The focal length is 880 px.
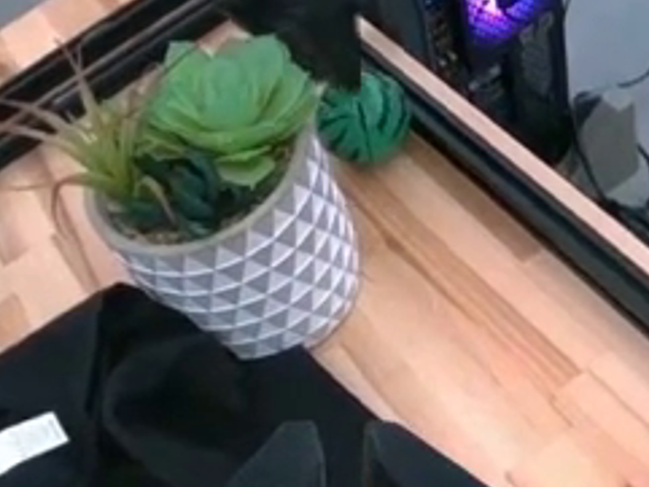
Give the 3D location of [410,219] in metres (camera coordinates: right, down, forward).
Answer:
(0.054, -0.015, 0.574)

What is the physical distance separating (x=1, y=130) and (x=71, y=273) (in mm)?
176

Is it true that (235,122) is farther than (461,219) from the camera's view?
No

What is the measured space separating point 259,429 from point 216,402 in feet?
0.106

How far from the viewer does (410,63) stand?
2.138 feet

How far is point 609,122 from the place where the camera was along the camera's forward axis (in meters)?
1.389

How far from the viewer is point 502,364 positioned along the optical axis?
0.495 metres

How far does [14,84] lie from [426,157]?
14.97 inches

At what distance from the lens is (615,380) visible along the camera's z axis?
474mm

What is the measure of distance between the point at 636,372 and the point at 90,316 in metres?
0.307

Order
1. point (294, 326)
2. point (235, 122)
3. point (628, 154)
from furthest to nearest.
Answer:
point (628, 154)
point (294, 326)
point (235, 122)

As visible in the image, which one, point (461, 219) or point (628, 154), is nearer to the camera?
point (461, 219)

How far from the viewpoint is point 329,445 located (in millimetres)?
471

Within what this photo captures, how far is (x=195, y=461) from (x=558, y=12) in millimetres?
981

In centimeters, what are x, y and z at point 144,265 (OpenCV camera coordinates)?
(-9.4, 1.1, 45.3)

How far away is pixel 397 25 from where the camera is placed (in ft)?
2.406

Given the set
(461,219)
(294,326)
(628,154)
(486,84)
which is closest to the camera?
(294,326)

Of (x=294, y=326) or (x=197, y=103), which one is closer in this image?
(x=197, y=103)

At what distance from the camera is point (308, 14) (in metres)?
0.439

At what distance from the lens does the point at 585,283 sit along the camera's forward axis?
20.21 inches

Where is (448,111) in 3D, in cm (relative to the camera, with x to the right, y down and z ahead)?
(8.3, -8.8, 60.9)

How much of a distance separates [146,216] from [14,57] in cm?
43.2

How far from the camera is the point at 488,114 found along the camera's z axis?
51.40 inches
